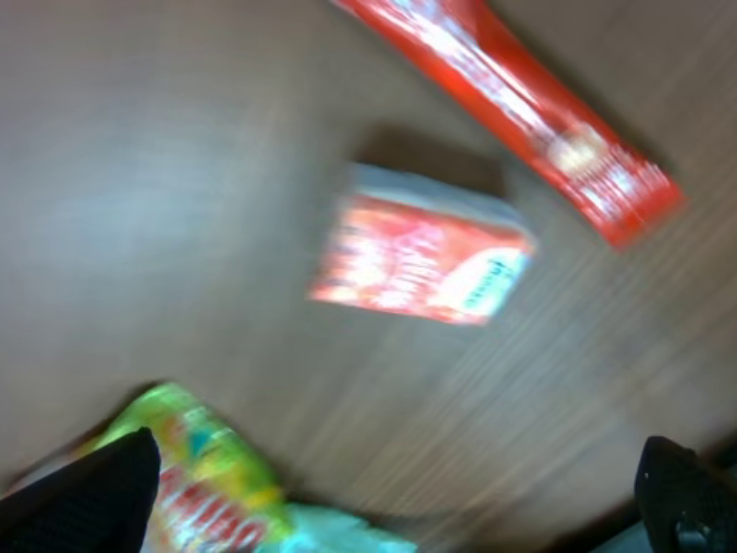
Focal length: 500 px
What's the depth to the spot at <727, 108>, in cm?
Roughly 17.8 cm.

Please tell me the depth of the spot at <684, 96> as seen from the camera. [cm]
Roughly 17.4 cm.

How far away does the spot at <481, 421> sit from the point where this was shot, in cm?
Roughly 30.5 cm.

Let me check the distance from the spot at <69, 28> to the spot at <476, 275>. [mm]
Roughly 156 mm.

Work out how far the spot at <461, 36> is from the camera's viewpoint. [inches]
Roughly 5.8 in.

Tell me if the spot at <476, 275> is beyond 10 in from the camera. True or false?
False.

